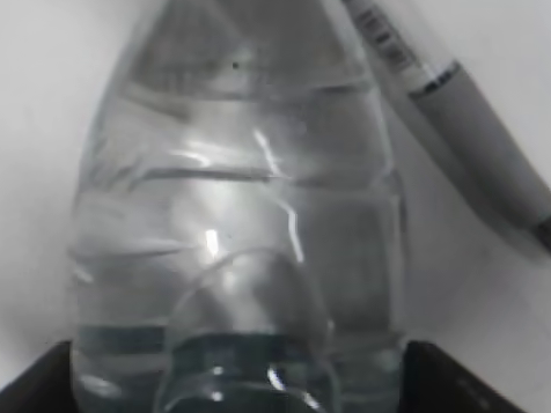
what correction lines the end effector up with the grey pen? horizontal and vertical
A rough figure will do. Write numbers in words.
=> right: four centimetres, then up: six centimetres
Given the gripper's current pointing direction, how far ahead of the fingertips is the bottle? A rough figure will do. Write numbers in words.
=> one centimetre
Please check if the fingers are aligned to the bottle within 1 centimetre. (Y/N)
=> N
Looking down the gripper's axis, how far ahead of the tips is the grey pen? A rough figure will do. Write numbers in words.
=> two centimetres
